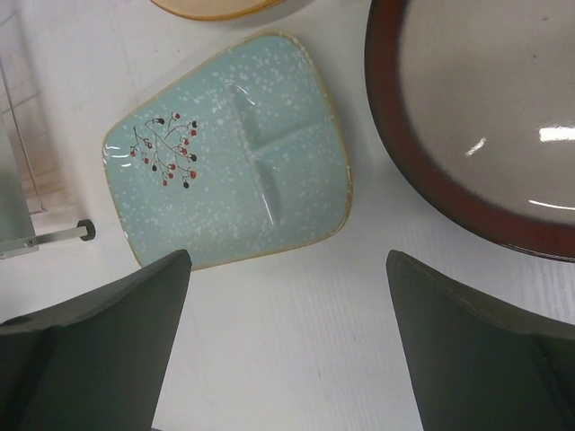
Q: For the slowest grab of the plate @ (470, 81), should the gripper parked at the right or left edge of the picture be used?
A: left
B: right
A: A
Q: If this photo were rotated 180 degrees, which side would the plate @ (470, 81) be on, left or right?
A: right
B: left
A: B
